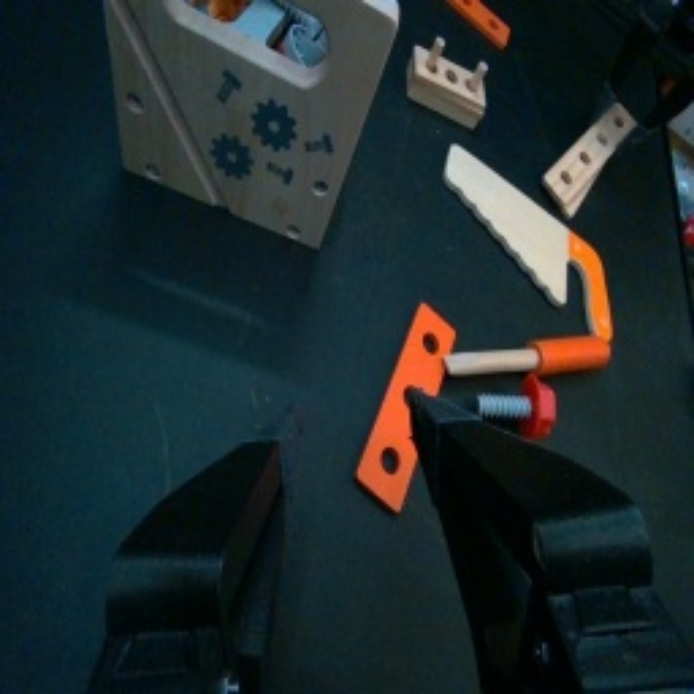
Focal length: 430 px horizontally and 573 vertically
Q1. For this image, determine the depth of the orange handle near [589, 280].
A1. 36.4 cm

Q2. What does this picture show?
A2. It shows a black gripper over a dark surface with a wooden toy toolbox and toy tools scattered around.

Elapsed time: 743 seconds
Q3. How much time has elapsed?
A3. 743 seconds

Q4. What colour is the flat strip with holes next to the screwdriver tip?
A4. The strip is orange.

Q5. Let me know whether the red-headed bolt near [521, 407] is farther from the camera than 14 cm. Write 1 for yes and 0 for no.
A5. 1

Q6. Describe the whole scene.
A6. Toy tools and building pieces, mostly wooden, are spread over a dark surface, including a saw, a screwdriver, a bolt and flat strips with holes. A wooden toolbox decorated with gears and bolts stands at the upper left. Two black gripper fingers reach in from the bottom, and part of another black device is at the upper right.

